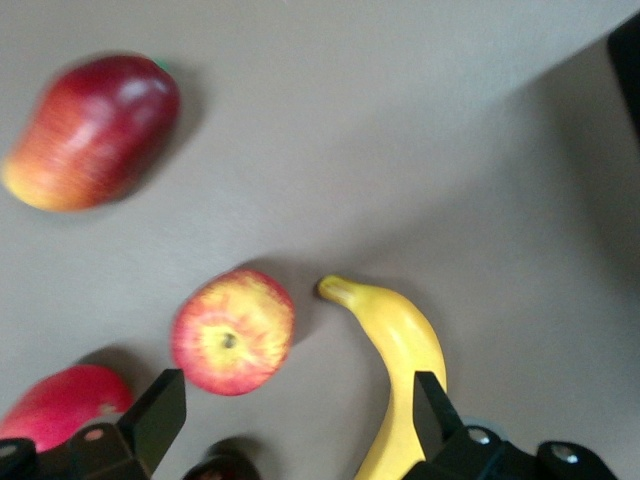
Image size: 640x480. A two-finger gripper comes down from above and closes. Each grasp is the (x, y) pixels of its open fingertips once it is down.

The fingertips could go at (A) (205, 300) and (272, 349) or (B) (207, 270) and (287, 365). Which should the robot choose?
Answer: B

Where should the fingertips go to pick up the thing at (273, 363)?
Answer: [[181, 284], [296, 365]]

